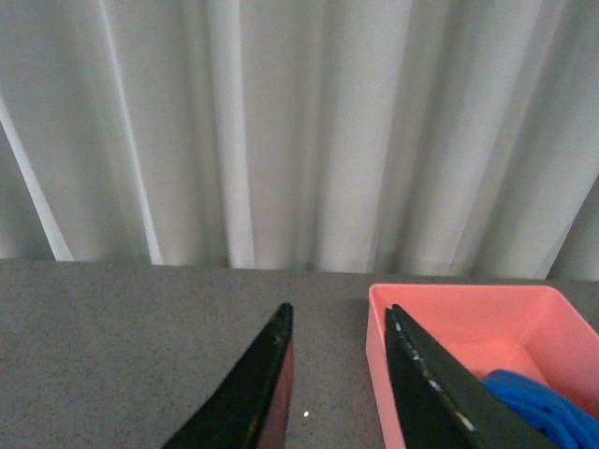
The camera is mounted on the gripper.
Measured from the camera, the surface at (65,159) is 21.5 inches away.
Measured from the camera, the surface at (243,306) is 22.1 inches away.
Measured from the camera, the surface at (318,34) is 18.5 inches away.
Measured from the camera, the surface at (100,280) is 23.6 inches away.
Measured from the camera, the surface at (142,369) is 18.2 inches away.
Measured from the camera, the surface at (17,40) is 17.8 inches away.
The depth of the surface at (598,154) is 19.8 inches.
